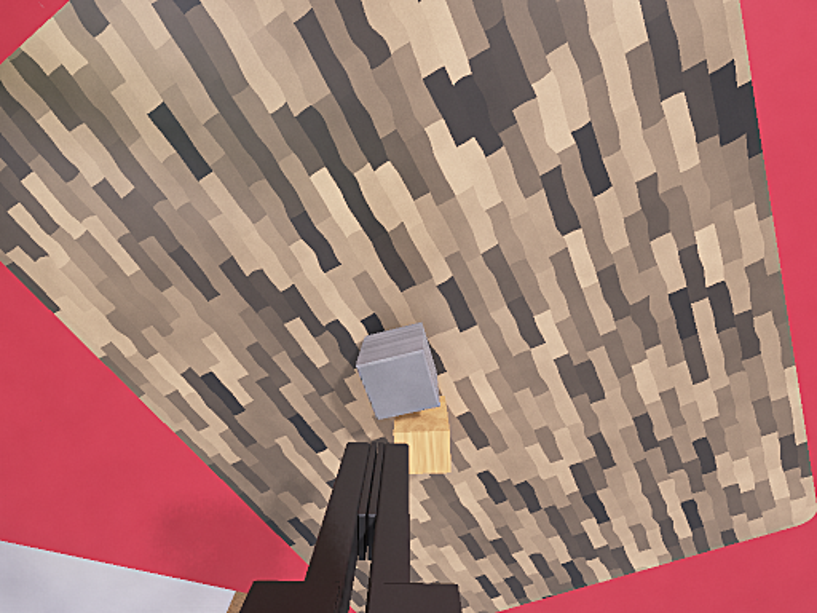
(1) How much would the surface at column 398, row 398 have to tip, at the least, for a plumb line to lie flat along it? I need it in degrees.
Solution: 90
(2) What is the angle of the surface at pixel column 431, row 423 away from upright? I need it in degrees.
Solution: 2
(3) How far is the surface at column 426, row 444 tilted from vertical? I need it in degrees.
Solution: 90
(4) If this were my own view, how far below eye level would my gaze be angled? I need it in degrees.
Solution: 68
